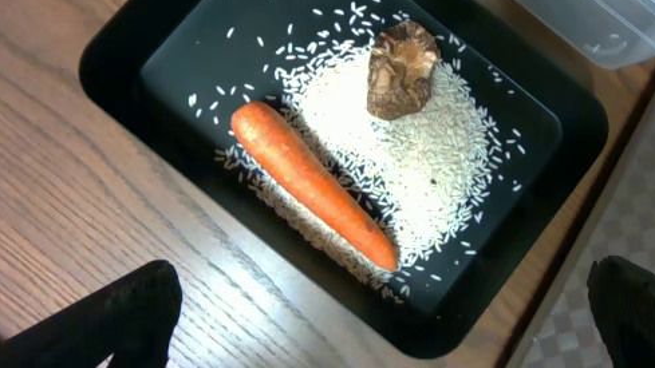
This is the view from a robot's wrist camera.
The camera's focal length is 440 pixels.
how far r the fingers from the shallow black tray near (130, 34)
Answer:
about 24.5 centimeters
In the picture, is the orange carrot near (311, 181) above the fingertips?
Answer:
yes
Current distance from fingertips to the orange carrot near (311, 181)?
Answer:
about 16.9 centimeters
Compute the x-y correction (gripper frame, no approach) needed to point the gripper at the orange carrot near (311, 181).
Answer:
left: 4.4 centimeters, down: 7.0 centimeters
